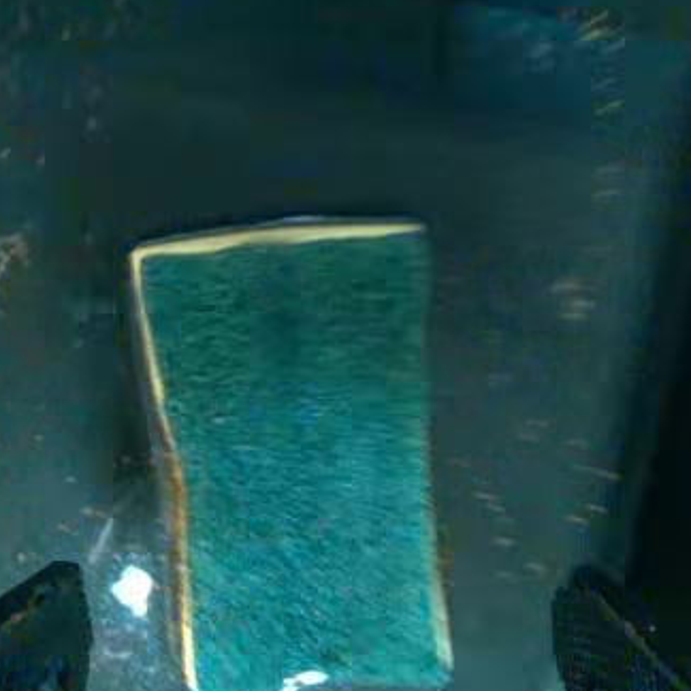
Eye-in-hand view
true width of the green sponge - 4.8 cm
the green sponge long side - 8.7 cm
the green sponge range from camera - 12.5 cm
